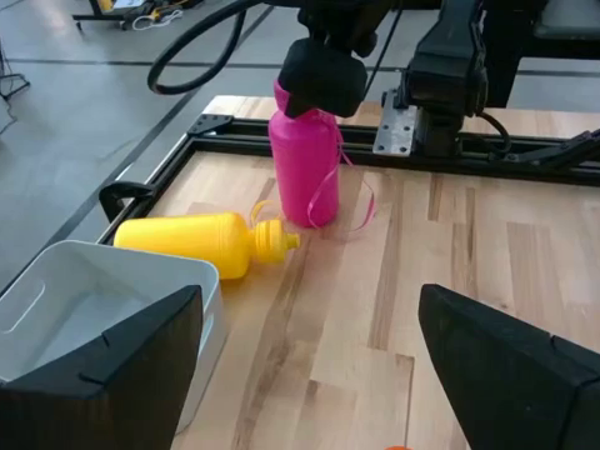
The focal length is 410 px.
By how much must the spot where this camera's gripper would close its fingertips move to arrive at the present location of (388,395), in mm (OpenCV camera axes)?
(71, 125, 237)

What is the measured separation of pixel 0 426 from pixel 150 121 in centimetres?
276.4

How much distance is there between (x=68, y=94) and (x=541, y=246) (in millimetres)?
3387

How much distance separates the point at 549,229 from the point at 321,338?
11.43 inches

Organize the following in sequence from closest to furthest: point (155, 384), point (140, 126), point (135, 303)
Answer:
point (155, 384), point (135, 303), point (140, 126)

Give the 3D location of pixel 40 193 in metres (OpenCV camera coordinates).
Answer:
(-1.410, -0.173, 2.110)

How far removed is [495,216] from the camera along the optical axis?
0.490m

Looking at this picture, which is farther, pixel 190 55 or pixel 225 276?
pixel 190 55

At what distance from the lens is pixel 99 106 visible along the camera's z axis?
277.4cm

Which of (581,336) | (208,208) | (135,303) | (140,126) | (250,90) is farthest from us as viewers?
(250,90)

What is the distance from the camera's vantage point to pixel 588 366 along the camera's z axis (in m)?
0.066

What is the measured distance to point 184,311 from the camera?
8.7 centimetres

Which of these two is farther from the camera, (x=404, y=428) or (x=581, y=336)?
(x=581, y=336)

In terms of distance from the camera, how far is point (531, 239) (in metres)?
0.460

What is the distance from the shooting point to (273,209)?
1.735 feet

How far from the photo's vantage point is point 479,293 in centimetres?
41.5

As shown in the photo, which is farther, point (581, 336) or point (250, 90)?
point (250, 90)

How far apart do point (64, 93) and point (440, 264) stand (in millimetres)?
3380

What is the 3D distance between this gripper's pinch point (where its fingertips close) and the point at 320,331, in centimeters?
29.9

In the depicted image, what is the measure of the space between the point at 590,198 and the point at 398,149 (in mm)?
234

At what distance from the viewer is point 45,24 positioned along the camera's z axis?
4.221m

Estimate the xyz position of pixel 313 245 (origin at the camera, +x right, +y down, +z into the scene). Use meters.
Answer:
(0.014, 0.024, 0.478)

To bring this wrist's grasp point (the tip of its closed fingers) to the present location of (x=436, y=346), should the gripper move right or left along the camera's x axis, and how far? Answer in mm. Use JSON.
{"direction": "right", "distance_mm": 29}

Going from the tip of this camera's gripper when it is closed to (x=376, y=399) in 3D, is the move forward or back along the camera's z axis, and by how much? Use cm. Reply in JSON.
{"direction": "forward", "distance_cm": 23.6}

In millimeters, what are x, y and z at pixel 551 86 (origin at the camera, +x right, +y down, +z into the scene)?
(1431, -787, 2378)

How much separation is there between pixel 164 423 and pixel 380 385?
12.16 inches

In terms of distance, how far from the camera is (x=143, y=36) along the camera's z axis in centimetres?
372.3
